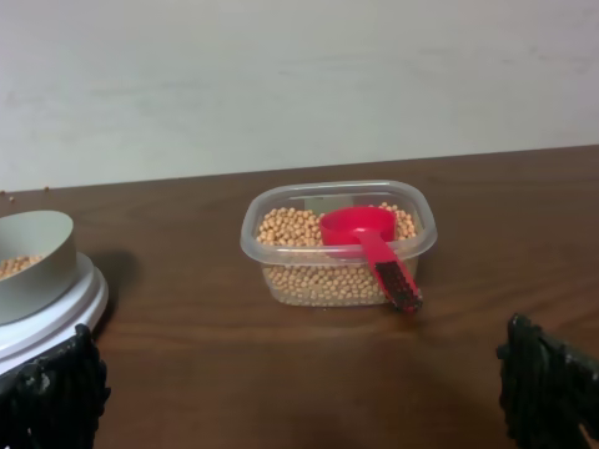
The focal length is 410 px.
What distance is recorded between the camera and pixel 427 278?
14.69 inches

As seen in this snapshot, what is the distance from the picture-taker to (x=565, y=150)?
581mm

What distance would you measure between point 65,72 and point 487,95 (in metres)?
0.60

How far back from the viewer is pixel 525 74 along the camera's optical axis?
22.26 inches

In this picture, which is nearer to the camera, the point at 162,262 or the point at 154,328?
the point at 154,328

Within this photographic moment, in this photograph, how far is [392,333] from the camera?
32.1 cm

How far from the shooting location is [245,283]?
0.39m

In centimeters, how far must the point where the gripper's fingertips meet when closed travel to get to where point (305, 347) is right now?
23.2

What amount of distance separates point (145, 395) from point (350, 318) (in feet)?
0.55

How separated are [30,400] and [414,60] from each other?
0.58 meters

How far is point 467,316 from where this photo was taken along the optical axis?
32.8 centimetres

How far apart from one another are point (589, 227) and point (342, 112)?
0.34 metres

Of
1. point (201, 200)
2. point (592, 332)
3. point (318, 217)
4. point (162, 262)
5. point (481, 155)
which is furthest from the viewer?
point (481, 155)

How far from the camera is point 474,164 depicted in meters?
0.59

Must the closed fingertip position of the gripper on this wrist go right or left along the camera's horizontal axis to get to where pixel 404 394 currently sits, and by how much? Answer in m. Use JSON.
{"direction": "right", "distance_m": 0.073}

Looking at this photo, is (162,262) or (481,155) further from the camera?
(481,155)

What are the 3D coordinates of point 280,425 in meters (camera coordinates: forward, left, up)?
(0.264, 0.013, -0.131)

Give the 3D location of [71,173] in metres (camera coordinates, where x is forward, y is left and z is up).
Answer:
(0.631, 0.360, 0.080)

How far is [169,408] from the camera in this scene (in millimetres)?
283

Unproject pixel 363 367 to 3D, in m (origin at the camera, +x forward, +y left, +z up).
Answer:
(0.297, -0.047, -0.104)

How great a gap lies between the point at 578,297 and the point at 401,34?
385 millimetres

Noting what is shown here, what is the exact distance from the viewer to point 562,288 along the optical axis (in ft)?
1.13

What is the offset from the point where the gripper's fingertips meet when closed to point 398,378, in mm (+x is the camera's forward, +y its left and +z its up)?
(190, -71, -74)

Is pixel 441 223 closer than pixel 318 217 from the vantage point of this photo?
No

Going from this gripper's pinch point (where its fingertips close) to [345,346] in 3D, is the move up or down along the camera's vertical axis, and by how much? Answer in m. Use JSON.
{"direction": "down", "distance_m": 0.060}

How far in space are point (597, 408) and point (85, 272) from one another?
0.39m

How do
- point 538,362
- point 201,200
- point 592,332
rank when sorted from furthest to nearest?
point 201,200 → point 592,332 → point 538,362
